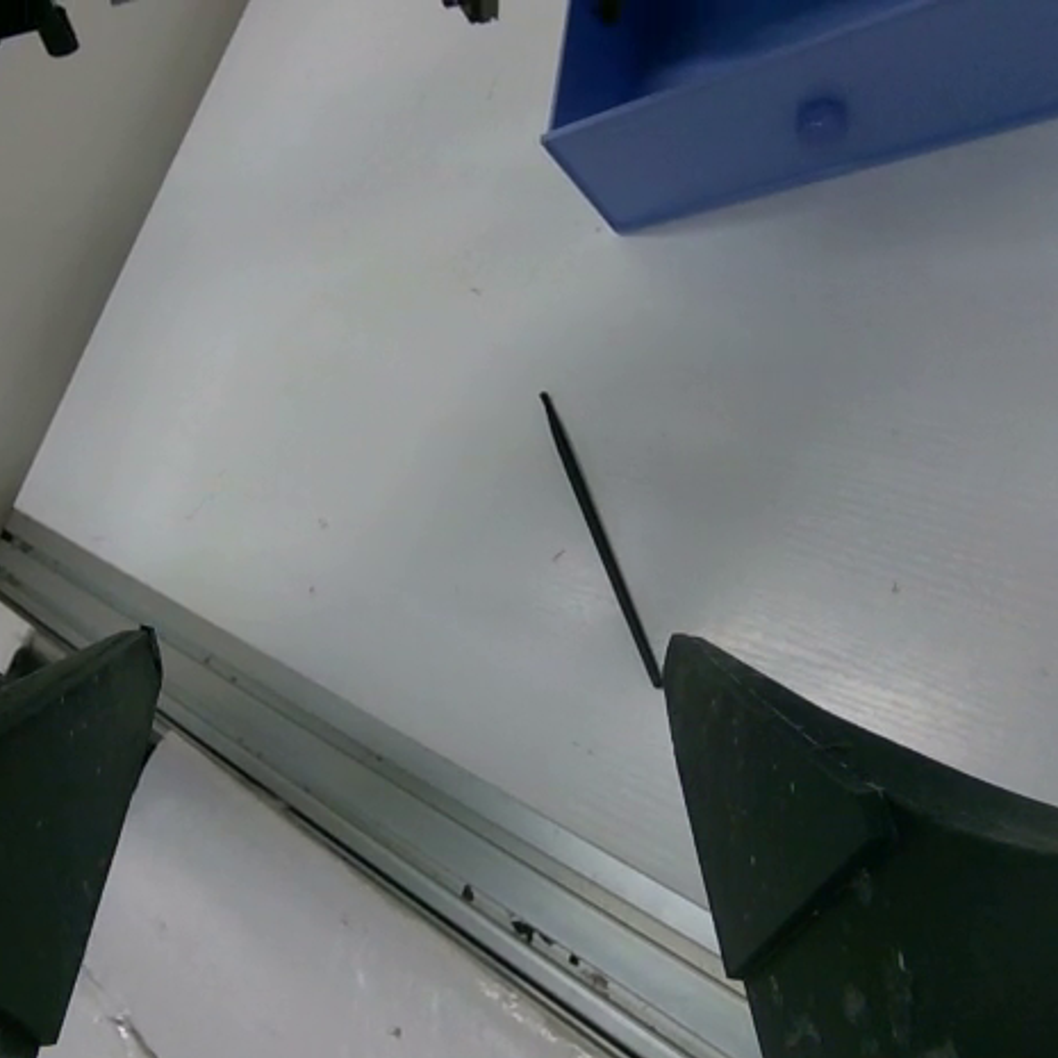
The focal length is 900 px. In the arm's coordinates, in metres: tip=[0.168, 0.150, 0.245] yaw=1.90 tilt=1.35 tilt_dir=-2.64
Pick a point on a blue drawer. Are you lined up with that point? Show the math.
Blue drawer: at (697, 103)
Spot straight below the gripper: (823, 805)
Error right in the image ≈ 0.014 m (measured parallel to the ground, though from here the point appears left of the landing spot)
Error up in the image ≈ 0.271 m
Image right, in the arm's axes = (cos(yaw), sin(yaw)) = (cos(1.90), sin(1.90)) = (-0.323, 0.946)
Image up, in the arm's axes = (-sin(yaw), cos(yaw)) = (-0.946, -0.323)
Move = error right × image right + error up × image up = 0.014 × (-0.323, 0.946) + 0.271 × (-0.946, -0.323) = (-0.261, -0.074) m
New position = tip + move = (0.168, 0.150) + (-0.261, -0.074) = (-0.093, 0.076) m
Length of the move = √((-0.261)² + (-0.074)²) = 0.271 m
Lined up (within 0.02 m)? 0.271 ≥ 0.02, so no
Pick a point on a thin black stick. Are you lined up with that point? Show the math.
Thin black stick: at (554, 422)
Spot straight below the gripper: (823, 805)
Error right in the image ≈ -0.098 m
Error up in the image ≈ 0.190 m
Image right, in the arm's axes = (cos(yaw), sin(yaw)) = (cos(1.90), sin(1.90)) = (-0.323, 0.946)
Image up, in the arm's axes = (-sin(yaw), cos(yaw)) = (-0.946, -0.323)
Move = error right × image right + error up × image up = -0.098 × (-0.323, 0.946) + 0.190 × (-0.946, -0.323) = (-0.148, -0.154) m
New position = tip + move = (0.168, 0.150) + (-0.148, -0.154) = (0.020, -0.004) m
Length of the move = √((-0.148)² + (-0.154)²) = 0.214 m
Lined up (within 0.02 m)? 0.214 ≥ 0.02, so no
